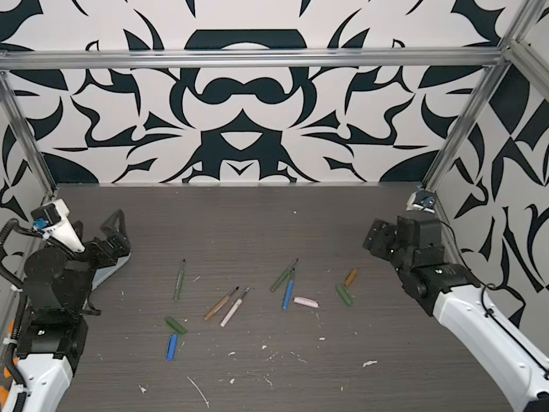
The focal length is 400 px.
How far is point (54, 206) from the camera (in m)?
0.64
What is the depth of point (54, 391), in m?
0.51
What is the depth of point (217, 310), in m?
0.96
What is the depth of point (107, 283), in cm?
100.9
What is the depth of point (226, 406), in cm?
83.4
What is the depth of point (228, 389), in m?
0.85
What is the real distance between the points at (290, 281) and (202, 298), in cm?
22.7
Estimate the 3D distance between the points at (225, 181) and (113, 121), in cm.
38.3
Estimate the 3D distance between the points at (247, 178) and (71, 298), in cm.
77.5
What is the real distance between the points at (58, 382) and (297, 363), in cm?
54.2
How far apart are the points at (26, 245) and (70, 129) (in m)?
0.36
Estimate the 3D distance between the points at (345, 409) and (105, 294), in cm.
60.8
